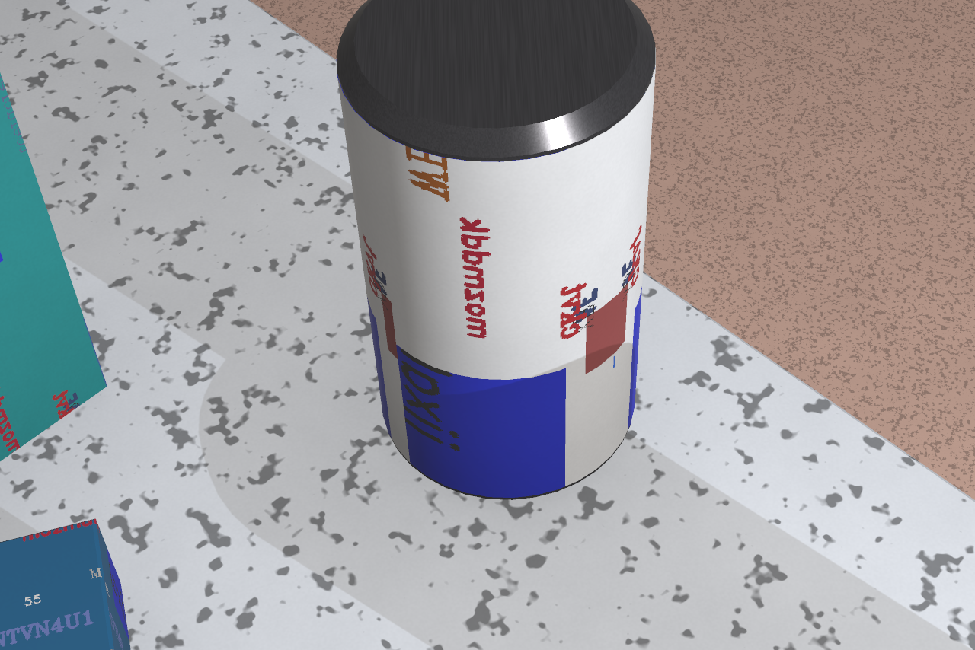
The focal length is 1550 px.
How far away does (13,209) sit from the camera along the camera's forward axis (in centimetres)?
35.9

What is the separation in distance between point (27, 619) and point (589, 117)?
0.163 meters

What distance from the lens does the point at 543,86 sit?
306 mm

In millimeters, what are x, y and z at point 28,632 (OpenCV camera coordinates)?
(-99, 66, 335)

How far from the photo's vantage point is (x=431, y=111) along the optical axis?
30.2 cm

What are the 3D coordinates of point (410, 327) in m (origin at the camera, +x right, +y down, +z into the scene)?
(-0.017, 0.001, 0.346)

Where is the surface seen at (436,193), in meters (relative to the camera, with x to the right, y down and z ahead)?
(-0.010, -0.026, 0.309)

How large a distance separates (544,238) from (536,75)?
0.033 metres

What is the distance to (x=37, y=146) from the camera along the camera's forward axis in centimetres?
48.3

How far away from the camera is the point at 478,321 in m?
0.335

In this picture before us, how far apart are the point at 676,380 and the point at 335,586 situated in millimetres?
107

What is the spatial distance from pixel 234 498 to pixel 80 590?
59 millimetres

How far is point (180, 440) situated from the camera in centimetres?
40.5

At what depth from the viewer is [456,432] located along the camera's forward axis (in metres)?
0.367

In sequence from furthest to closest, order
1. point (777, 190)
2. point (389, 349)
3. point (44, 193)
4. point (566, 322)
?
1. point (777, 190)
2. point (44, 193)
3. point (389, 349)
4. point (566, 322)

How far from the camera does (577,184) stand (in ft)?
1.015

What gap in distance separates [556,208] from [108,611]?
0.433 ft

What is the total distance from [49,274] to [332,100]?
141 mm

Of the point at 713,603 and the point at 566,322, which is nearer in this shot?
the point at 566,322

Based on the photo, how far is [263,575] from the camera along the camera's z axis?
1.235 feet

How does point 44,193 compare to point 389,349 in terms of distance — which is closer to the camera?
point 389,349

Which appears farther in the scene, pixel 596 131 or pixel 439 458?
pixel 439 458

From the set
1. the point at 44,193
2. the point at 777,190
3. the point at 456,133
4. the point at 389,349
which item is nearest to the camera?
the point at 456,133
